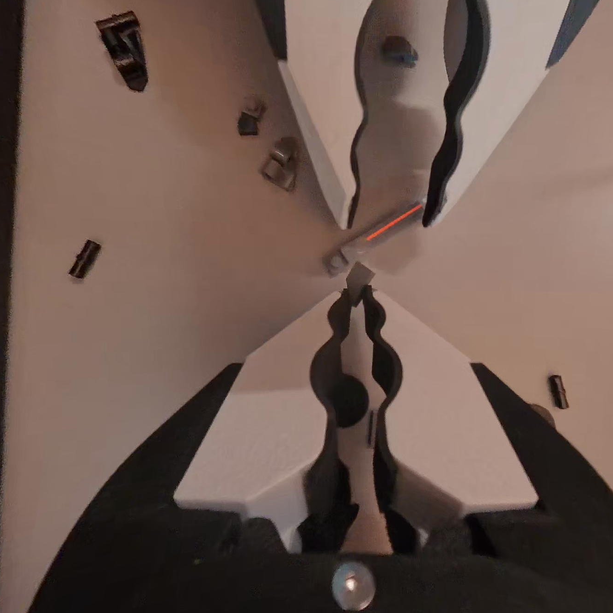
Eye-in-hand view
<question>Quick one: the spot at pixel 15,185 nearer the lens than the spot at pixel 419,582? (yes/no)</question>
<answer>no</answer>
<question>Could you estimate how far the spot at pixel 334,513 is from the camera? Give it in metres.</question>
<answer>approximately 0.160m</answer>
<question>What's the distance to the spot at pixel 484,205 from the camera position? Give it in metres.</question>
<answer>approximately 0.173m</answer>
